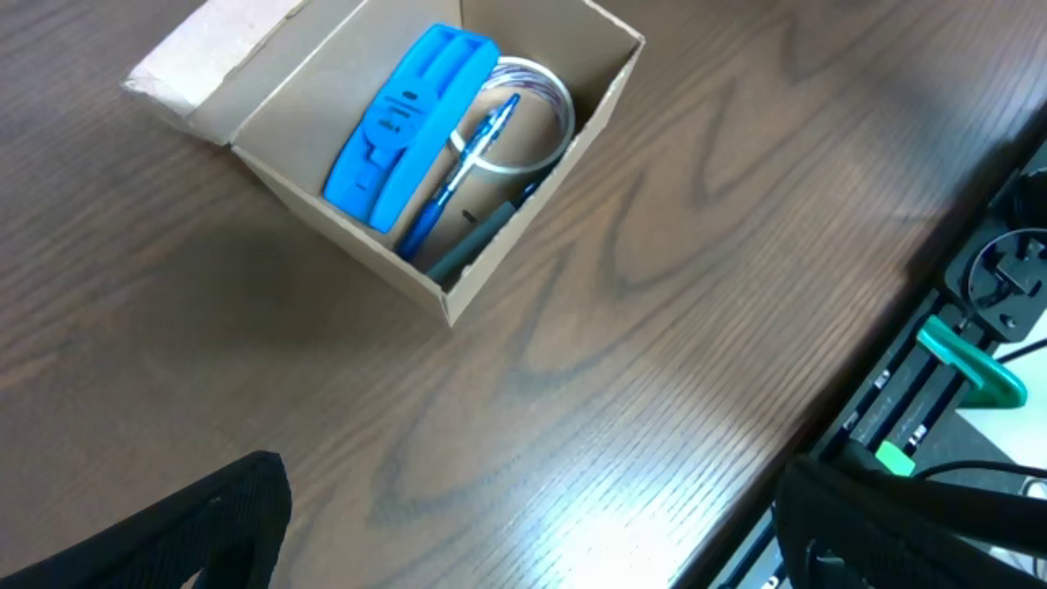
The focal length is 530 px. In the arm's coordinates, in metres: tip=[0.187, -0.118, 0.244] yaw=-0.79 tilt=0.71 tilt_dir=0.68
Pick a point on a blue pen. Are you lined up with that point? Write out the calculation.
Blue pen: at (488, 130)
Where the gripper would land if lowered vertically: (490, 443)
Gap right in the picture ≈ -0.007 m
Gap up in the picture ≈ 0.206 m
Picture right, in the arm's axes = (cos(yaw), sin(yaw)) = (cos(-0.79), sin(-0.79)) = (0.704, -0.710)
Picture up, in the arm's axes = (-sin(yaw), cos(yaw)) = (0.710, 0.704)
Move = gap right × picture right + gap up × picture up = -0.007 × (0.704, -0.710) + 0.206 × (0.710, 0.704) = (0.141, 0.150) m
Target = tip + move = (0.187, -0.118) + (0.141, 0.150) = (0.328, 0.032) m
Distance to move = √(0.141² + 0.150²) = 0.206 m
Lined up (within 0.02 m)? 0.206 ≥ 0.02, so no
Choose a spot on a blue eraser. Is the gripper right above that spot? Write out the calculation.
Blue eraser: at (416, 112)
Where the gripper would land if lowered vertically: (490, 443)
Gap right in the picture ≈ -0.053 m
Gap up in the picture ≈ 0.205 m
Picture right, in the arm's axes = (cos(yaw), sin(yaw)) = (cos(-0.79), sin(-0.79)) = (0.704, -0.710)
Picture up, in the arm's axes = (-sin(yaw), cos(yaw)) = (0.710, 0.704)
Move = gap right × picture right + gap up × picture up = -0.053 × (0.704, -0.710) + 0.205 × (0.710, 0.704) = (0.108, 0.182) m
Target = tip + move = (0.187, -0.118) + (0.108, 0.182) = (0.295, 0.064) m
Distance to move = √(0.108² + 0.182²) = 0.212 m
Lined up (within 0.02 m)? 0.212 ≥ 0.02, so no
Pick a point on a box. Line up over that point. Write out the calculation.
Box: at (264, 76)
Where the gripper would land if lowered vertically: (490, 443)
Gap right in the picture ≈ -0.127 m
Gap up in the picture ≈ 0.190 m
Picture right, in the arm's axes = (cos(yaw), sin(yaw)) = (cos(-0.79), sin(-0.79)) = (0.704, -0.710)
Picture up, in the arm's axes = (-sin(yaw), cos(yaw)) = (0.710, 0.704)
Move = gap right × picture right + gap up × picture up = -0.127 × (0.704, -0.710) + 0.190 × (0.710, 0.704) = (0.045, 0.224) m
Target = tip + move = (0.187, -0.118) + (0.045, 0.224) = (0.232, 0.106) m
Distance to move = √(0.045² + 0.224²) = 0.228 m
Already lined up (within 0.02 m)? 0.228 ≥ 0.02, so no
